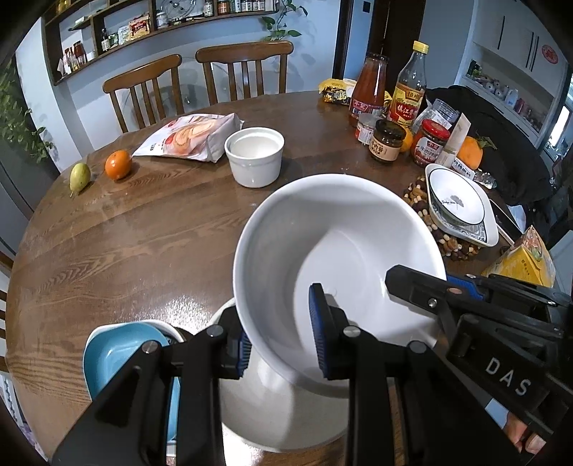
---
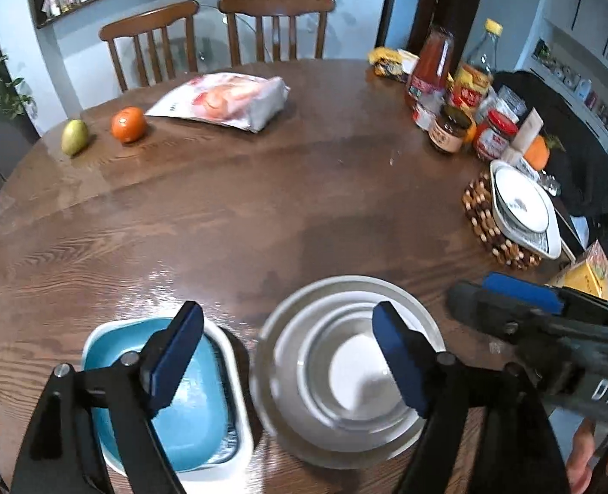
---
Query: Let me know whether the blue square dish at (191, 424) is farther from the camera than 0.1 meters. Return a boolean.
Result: True
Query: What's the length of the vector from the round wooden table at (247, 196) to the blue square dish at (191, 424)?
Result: 0.245 meters
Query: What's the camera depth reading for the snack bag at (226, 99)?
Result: 0.313 meters
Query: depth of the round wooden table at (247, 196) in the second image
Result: 0.298 meters
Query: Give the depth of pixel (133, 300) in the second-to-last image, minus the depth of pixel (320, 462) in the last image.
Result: 0.087 meters
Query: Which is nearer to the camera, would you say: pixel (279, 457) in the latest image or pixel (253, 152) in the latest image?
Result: Pixel (279, 457) in the latest image
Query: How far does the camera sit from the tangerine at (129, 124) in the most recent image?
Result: 0.304 meters
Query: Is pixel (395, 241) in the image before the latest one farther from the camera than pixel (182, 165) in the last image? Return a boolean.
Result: False
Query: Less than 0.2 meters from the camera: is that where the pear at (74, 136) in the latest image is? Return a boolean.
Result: False
